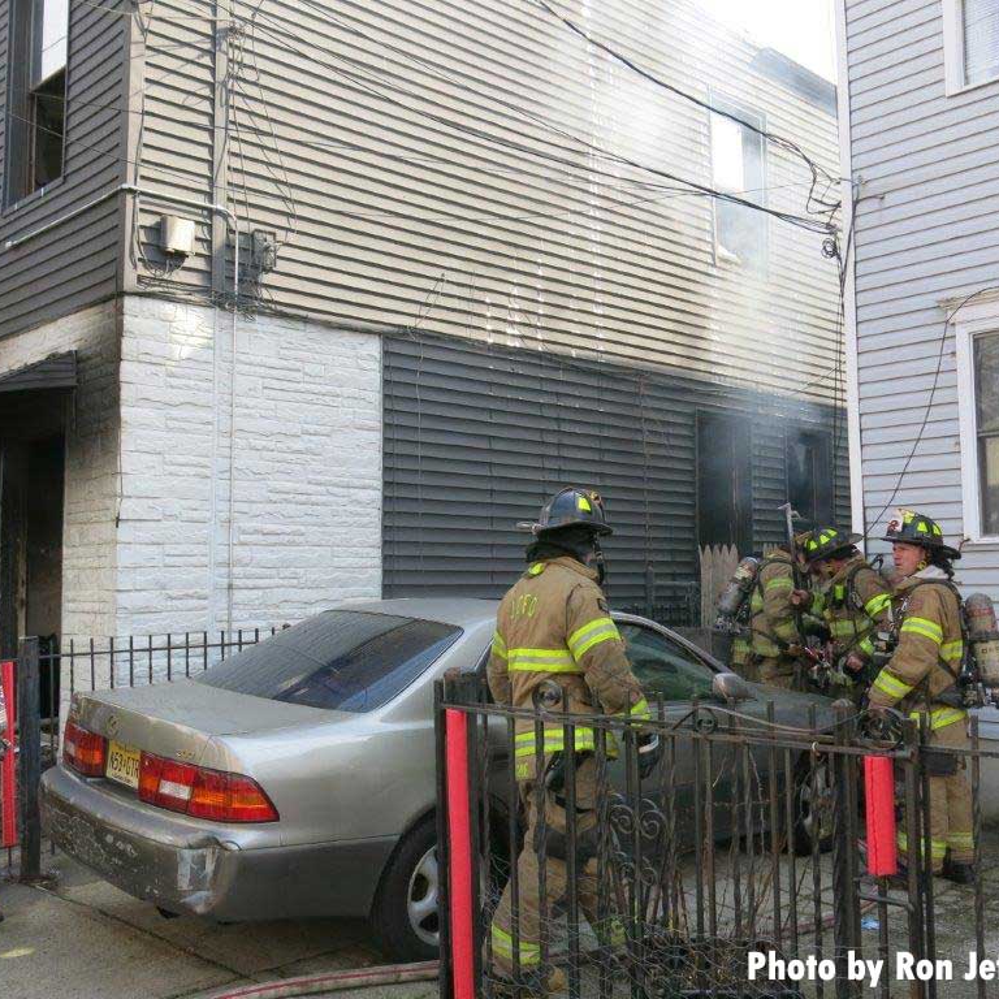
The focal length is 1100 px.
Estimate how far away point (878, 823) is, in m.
2.551
